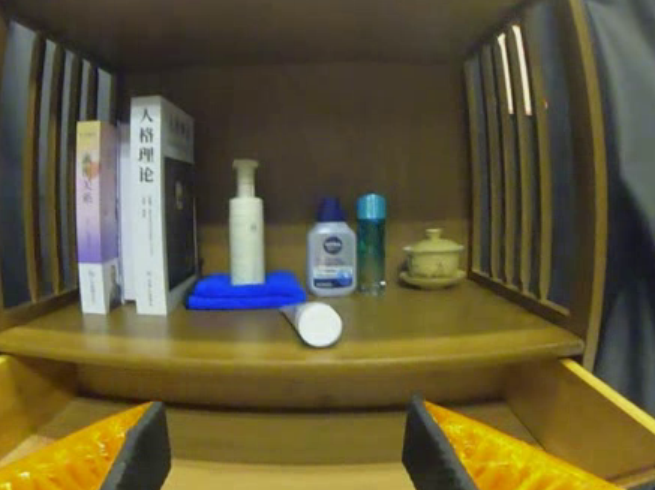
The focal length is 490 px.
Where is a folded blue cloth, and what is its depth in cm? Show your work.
Location: (242, 294)
Edges: (190, 292), (303, 290)
Size in the image = sqrt((303 - 190)**2 + (292 - 290)**2) = 113 px
Actual size ~ 12.9 cm
Depth = focal length * actual size / size in the image = 490 * 12.9 / 113 = 55.9 cm
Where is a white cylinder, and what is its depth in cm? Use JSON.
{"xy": [312, 322], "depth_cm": 39.7}
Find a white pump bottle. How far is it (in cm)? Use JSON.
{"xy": [246, 224], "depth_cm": 60.5}
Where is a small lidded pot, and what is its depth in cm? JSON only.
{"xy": [432, 259], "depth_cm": 60.5}
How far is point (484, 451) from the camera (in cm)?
10.6
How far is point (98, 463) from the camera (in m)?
0.10
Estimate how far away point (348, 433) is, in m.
0.44
